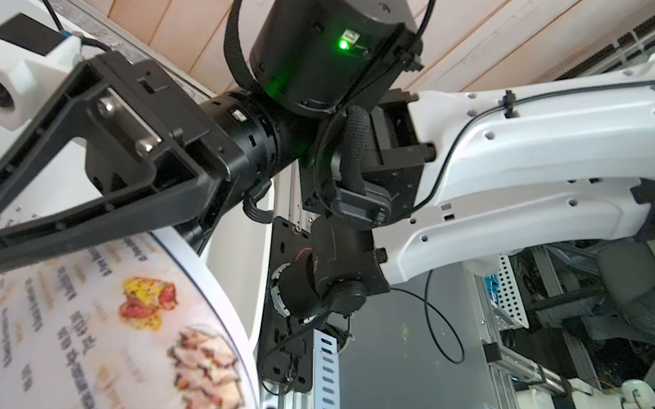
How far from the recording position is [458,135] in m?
0.251

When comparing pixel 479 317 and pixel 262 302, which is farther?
pixel 479 317

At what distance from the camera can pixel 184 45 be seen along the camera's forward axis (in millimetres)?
547

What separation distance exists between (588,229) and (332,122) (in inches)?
9.60

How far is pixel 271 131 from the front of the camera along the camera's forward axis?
0.201 metres

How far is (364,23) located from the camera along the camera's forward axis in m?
0.170

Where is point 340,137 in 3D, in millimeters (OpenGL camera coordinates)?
(5, 34, -219)

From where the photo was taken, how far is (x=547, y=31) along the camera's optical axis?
1.927ft

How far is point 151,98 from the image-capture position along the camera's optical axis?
0.137m

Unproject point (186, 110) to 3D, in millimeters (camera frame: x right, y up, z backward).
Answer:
(-57, 35, -147)

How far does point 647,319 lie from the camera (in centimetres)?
226.2

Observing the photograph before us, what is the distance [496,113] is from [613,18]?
0.450 m

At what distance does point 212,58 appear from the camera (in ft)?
1.862

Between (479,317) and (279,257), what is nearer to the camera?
(279,257)

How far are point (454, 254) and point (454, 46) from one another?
34.1 cm

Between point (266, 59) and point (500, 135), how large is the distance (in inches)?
5.98

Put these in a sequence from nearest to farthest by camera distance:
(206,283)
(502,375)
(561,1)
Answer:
1. (206,283)
2. (561,1)
3. (502,375)
